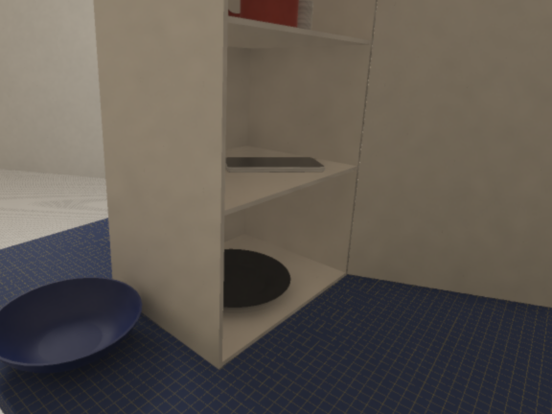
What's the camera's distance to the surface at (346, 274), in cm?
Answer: 72.4 cm
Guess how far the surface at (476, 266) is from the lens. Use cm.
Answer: 67.3 cm
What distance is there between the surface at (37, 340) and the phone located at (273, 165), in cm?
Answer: 40.3 cm
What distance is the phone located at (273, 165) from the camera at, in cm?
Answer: 59.7 cm
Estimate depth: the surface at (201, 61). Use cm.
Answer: 37.9 cm
